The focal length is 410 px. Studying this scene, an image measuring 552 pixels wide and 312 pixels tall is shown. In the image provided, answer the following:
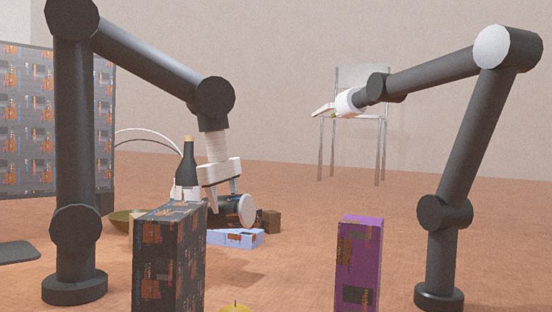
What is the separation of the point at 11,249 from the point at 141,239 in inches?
26.68

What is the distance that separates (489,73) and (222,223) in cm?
57.6

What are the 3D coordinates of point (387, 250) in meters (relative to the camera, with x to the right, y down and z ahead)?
(0.319, 0.271, 1.175)

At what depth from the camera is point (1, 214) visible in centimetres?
142.5

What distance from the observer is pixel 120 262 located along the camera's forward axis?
98.4cm

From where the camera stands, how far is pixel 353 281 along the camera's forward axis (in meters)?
0.64

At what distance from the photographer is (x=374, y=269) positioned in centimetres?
62.8

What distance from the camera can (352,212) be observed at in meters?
1.72

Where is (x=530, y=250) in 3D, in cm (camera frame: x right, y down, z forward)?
(77.2, 28.8, 123.6)

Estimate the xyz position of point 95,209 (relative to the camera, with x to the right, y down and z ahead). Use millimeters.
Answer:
(-332, 99, 768)

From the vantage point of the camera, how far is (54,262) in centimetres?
97.1

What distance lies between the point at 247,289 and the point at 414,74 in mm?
565

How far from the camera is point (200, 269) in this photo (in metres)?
0.66

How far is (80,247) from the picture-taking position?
2.452 feet

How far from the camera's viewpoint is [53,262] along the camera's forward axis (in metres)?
0.97

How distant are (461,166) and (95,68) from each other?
93.1 centimetres

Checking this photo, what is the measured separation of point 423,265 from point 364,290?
1.595ft

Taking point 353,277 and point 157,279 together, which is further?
point 353,277

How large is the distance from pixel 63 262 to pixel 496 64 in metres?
0.81
